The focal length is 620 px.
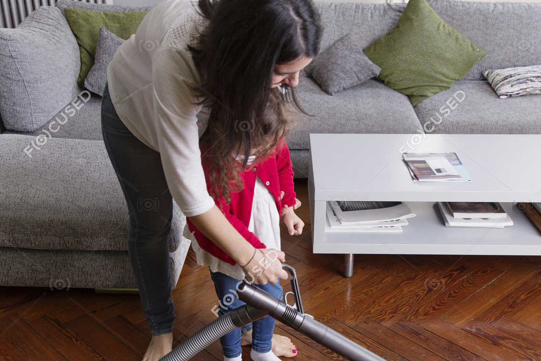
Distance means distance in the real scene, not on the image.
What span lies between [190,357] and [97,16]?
1.89m

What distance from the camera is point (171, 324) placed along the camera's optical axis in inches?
63.0

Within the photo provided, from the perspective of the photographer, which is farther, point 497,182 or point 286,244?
point 286,244

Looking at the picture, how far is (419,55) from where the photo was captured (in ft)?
9.19

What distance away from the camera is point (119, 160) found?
134cm

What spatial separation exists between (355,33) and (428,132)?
69cm

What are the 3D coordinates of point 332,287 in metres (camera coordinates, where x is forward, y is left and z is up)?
(1.94, -0.20, -0.34)

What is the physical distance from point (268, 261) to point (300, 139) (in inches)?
54.4

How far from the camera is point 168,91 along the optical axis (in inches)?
39.9

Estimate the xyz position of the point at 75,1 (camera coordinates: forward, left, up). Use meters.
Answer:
(3.07, 0.95, 0.87)

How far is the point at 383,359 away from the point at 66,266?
3.30ft

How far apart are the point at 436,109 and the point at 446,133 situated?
0.52ft

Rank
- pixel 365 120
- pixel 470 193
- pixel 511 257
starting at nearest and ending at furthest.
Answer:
1. pixel 470 193
2. pixel 511 257
3. pixel 365 120

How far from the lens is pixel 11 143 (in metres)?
2.12

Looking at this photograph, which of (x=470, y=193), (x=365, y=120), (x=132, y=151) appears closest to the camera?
(x=132, y=151)

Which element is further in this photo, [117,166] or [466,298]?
[466,298]

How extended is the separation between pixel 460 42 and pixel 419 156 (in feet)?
3.45

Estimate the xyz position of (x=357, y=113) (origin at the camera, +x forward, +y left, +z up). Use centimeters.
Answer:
(254, -36, 28)

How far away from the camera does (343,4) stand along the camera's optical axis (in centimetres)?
298

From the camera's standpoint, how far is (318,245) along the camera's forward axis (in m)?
1.87

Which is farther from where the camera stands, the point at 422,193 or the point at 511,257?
the point at 511,257

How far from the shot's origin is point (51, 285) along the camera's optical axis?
1.86m

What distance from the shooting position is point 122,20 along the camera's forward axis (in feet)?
9.04
